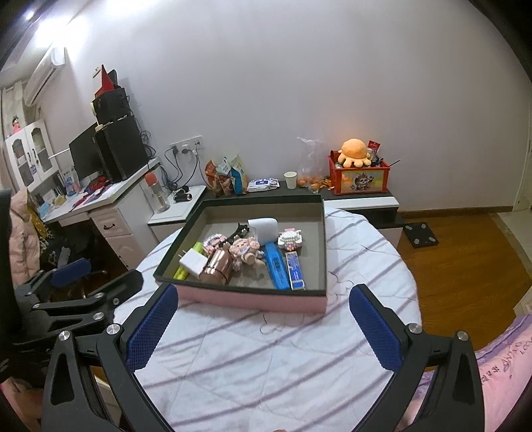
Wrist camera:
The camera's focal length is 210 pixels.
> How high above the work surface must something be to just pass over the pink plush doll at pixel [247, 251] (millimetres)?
59
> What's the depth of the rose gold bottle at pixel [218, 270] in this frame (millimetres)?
321
